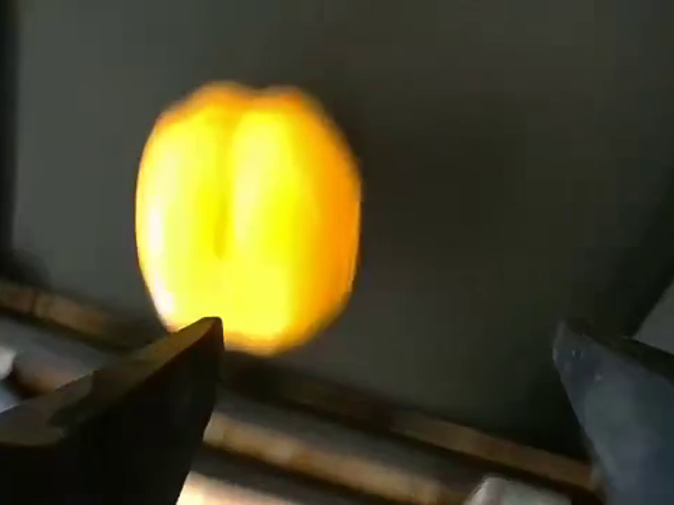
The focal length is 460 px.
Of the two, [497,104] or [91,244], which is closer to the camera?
[497,104]

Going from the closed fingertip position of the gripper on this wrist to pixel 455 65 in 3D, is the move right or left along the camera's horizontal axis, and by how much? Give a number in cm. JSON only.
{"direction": "right", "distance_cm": 2.9}

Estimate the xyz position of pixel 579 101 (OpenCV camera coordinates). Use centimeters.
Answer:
(8.8, -5.5, 16.1)

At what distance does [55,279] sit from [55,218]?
0.034 metres

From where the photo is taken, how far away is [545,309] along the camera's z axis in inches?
7.74

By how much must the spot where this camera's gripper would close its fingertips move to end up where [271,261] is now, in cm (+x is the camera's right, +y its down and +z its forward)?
(-3.2, -1.8, 2.5)

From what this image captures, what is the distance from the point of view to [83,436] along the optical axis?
60 mm

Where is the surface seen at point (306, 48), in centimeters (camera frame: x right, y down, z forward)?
(-1.1, -7.5, 16.7)

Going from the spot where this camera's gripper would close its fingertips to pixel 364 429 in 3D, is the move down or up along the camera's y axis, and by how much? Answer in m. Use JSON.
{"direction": "down", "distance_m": 0.065}

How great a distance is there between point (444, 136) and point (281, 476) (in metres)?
0.176

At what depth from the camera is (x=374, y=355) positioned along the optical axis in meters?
0.218

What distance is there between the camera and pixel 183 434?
0.086 m

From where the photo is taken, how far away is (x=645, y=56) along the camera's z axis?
0.152 meters

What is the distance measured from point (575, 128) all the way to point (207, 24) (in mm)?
142

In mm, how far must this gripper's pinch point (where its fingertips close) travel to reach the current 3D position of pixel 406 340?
107

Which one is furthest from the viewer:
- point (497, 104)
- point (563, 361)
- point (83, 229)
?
point (83, 229)

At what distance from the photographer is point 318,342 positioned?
21.9cm

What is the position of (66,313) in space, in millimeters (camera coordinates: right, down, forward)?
(-132, 30, 225)

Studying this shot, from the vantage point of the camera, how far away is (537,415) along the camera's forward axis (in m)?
0.219

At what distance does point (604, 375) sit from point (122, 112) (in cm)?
19.0

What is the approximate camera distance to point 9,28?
0.178 metres

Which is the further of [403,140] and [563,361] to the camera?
[403,140]

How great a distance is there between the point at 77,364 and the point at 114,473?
0.555 ft

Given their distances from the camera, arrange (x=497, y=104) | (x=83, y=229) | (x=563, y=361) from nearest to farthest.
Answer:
(x=563, y=361)
(x=497, y=104)
(x=83, y=229)

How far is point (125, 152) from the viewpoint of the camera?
0.194 meters

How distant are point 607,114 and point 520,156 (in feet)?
0.108
